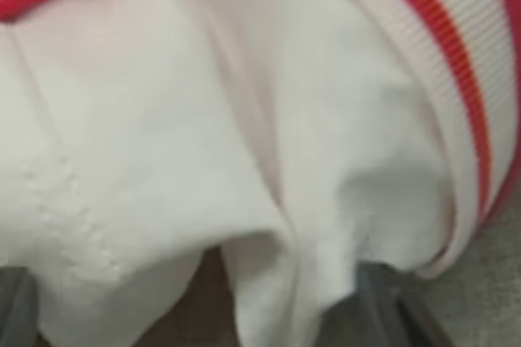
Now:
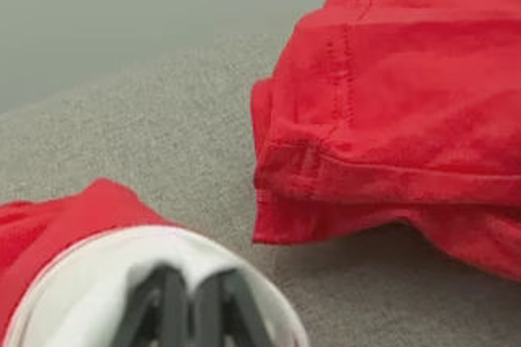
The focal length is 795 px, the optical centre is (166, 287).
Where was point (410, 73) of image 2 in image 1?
out of view
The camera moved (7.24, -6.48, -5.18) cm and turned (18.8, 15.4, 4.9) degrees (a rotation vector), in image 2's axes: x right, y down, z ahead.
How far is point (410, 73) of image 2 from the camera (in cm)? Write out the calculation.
Match in image 1: out of view, so can't triangulate
Depth by eye ≈ 23.1 cm
